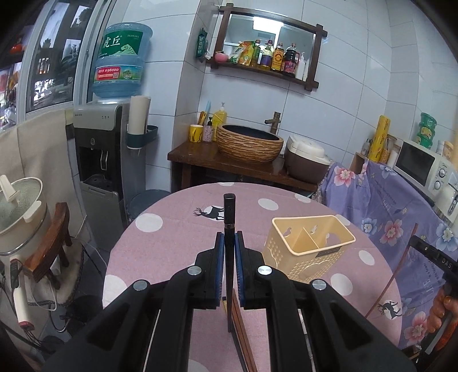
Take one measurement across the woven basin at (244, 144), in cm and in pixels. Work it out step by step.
Actual span ~ 34.2 cm
Edges: (216, 137), (279, 152)
Span in the image = sqrt((279 - 216)**2 + (152 - 137)**2) = 65 px
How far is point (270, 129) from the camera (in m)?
1.09
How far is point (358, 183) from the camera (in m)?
0.79
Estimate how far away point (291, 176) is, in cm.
84.9
